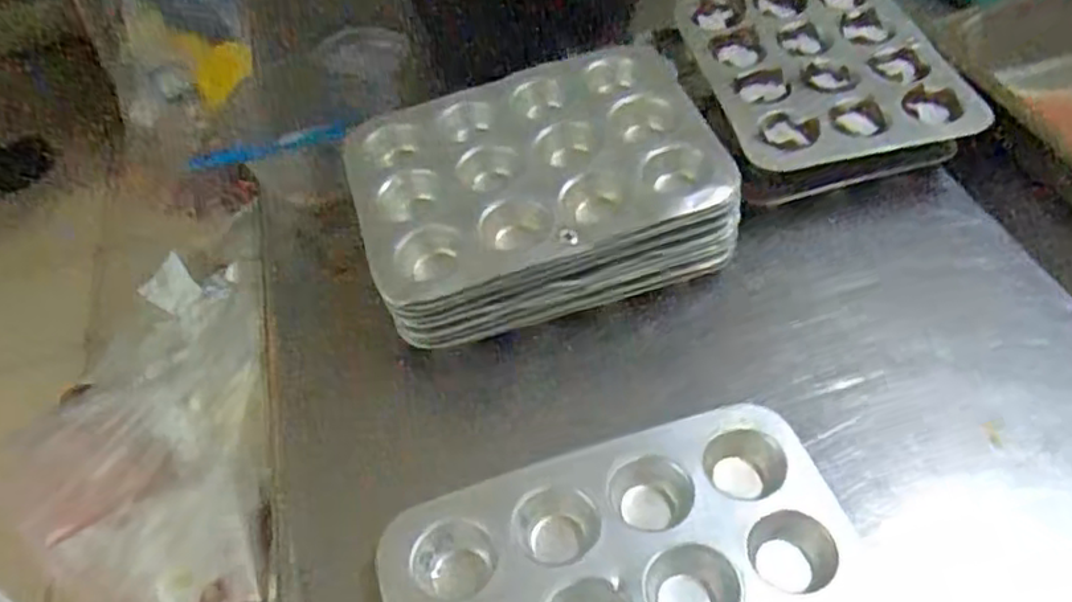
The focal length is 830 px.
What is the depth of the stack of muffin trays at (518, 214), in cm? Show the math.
Endpoints: (363, 249), (725, 146)
Real size ≈ 27.2 cm
Apparent size = √((725 − 363)² + (249 − 146)²) = 376 px
Depth = focal length × real size ÷ apparent size = 830 × 27.2 ÷ 376 = 60.0 cm
